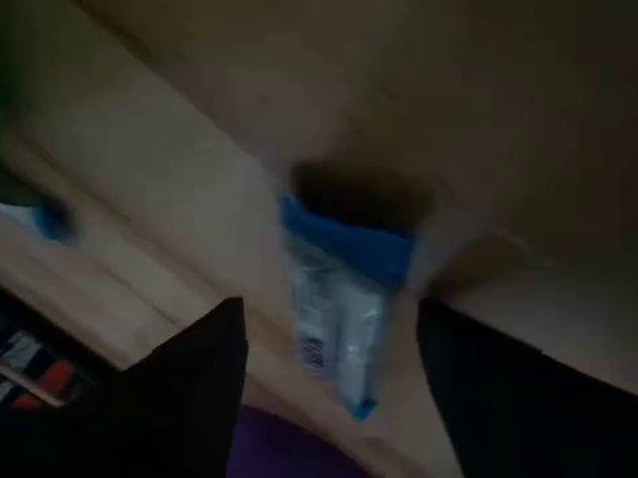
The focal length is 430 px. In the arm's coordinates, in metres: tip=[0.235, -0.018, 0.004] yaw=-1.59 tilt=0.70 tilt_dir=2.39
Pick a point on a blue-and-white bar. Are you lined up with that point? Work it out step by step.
Blue-and-white bar: pixel (339, 319)
Going straight down, the gripper lands at: (348, 307)
Error right in the picture ≈ -0.002 m
Error up in the picture ≈ -0.007 m
Picture right, in the arm's axes = (cos(yaw), sin(yaw)) = (cos(-1.59), sin(-1.59)) = (-0.019, -1.000)
Picture up, in the arm's axes = (-sin(yaw), cos(yaw)) = (1.000, -0.019)
Move = error right × picture right + error up × picture up = -0.002 × (-0.019, -1.000) + (-0.007) × (1.000, -0.019) = (-0.007, 0.002) m
Target = tip + move = (0.235, -0.018) + (-0.007, 0.002) = (0.228, -0.016) m
Distance to move = √((-0.007)² + 0.002²) = 0.007 m
Lined up (within 0.02 m)? 0.007 < 0.02, so yes
